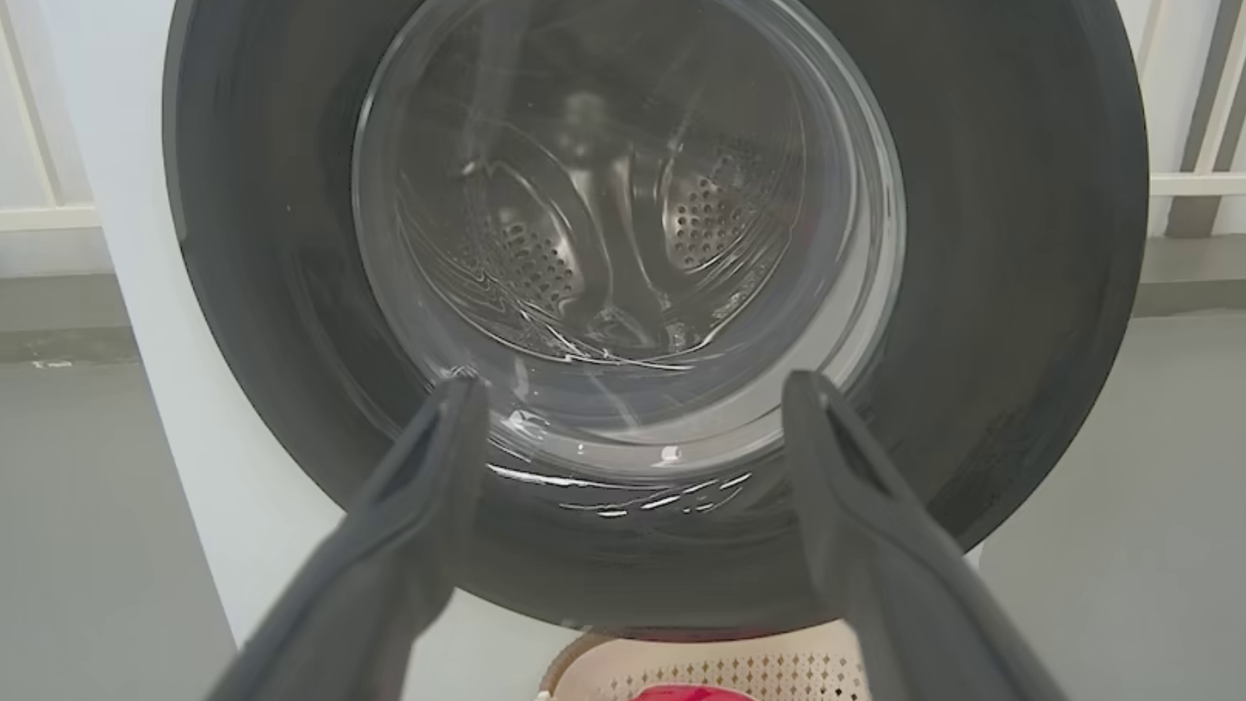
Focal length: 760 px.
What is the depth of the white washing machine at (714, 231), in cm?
39.2
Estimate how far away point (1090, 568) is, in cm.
78.2
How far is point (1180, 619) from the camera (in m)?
0.714
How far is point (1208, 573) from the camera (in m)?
0.769
